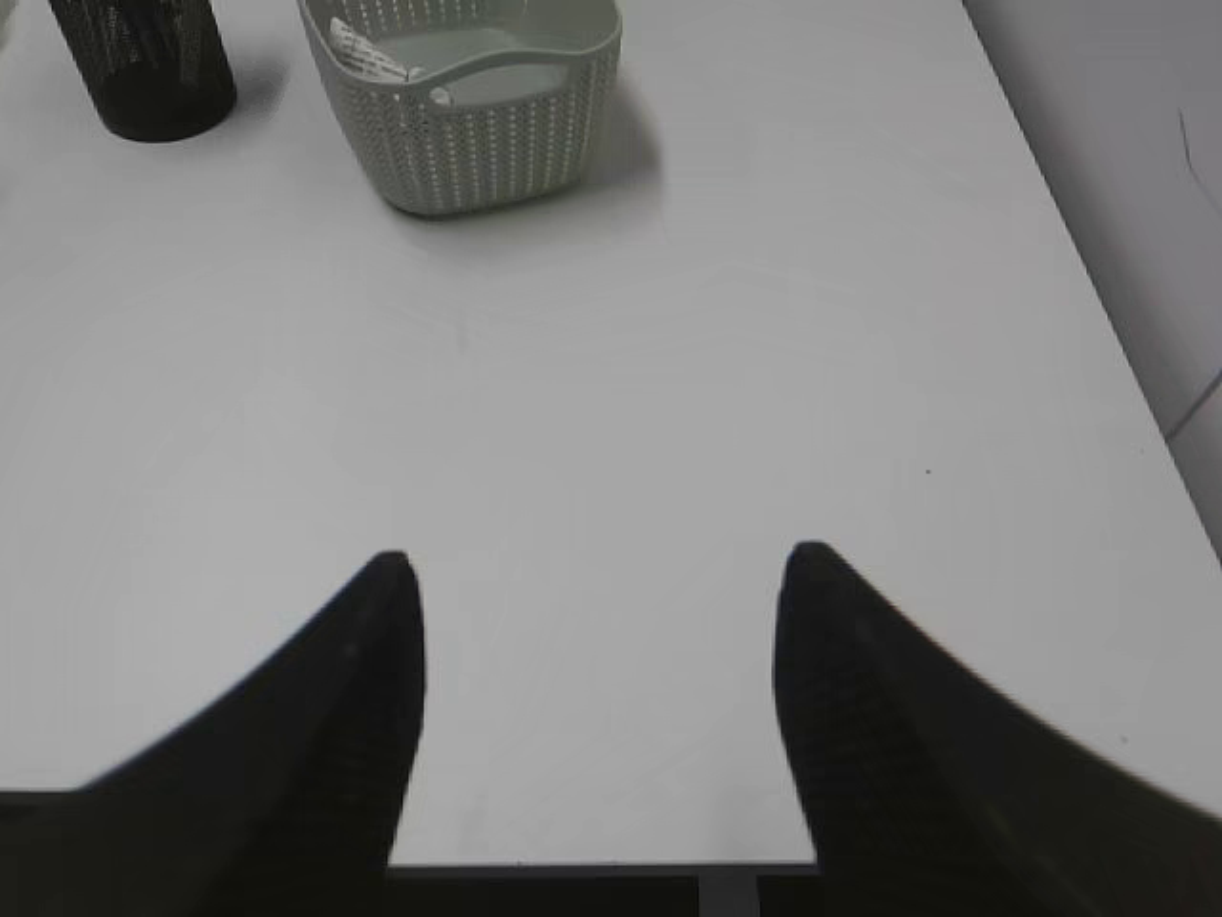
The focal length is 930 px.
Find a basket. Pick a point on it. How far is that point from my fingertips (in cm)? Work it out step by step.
Where the fingertips would meet: at (606, 619), depth ~ 12.1 cm
Basket: at (493, 123), depth ~ 44.6 cm
Forward = object depth - fingertip depth = 44.6 - 12.1 = 32.5 cm
Right of the fingertips ~ -5.7 cm
Down from the fingertips ~ -16.8 cm
Straight-line distance = sqrt(forward**2 + right**2 + down**2) = sqrt(32.5**2 + (-5.7)**2 + (-16.8)**2) = 37.0 cm
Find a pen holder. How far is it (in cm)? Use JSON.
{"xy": [149, 56], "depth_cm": 50.0}
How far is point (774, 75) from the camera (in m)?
0.58
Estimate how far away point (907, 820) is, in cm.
7.9
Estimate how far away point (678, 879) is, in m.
0.32
